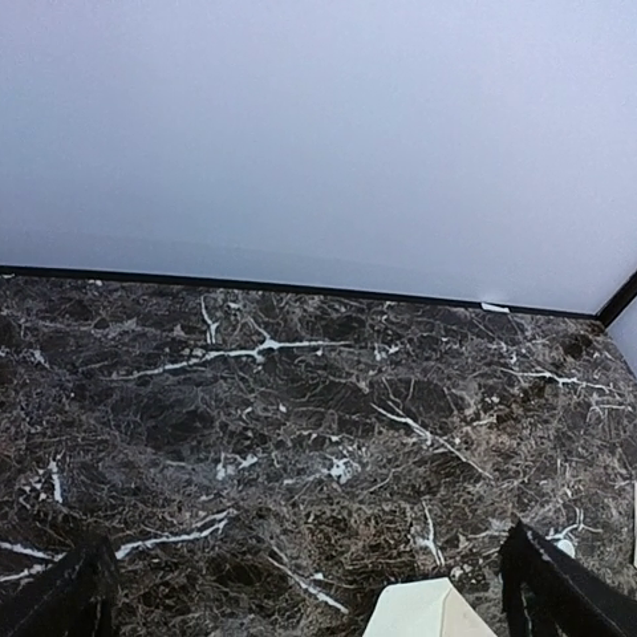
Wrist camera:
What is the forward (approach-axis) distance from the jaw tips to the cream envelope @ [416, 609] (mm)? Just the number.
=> 148
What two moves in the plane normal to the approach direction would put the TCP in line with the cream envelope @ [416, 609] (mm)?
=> right by 101, down by 292
